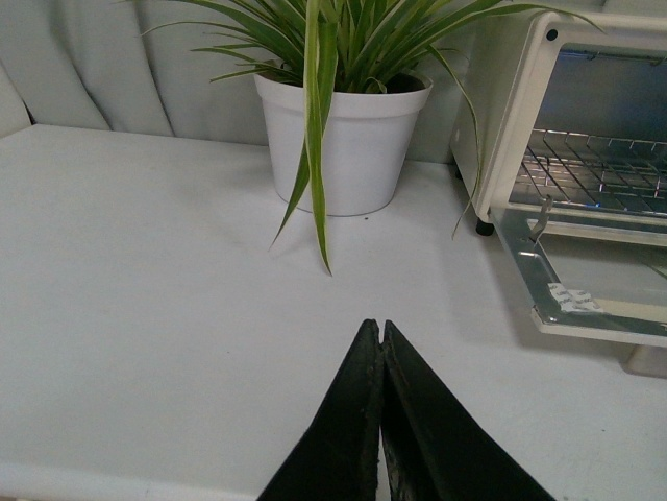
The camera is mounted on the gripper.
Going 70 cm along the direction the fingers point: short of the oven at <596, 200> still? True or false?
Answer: false
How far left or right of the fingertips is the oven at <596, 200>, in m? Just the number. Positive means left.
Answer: -0.24
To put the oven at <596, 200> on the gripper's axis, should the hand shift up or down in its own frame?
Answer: down
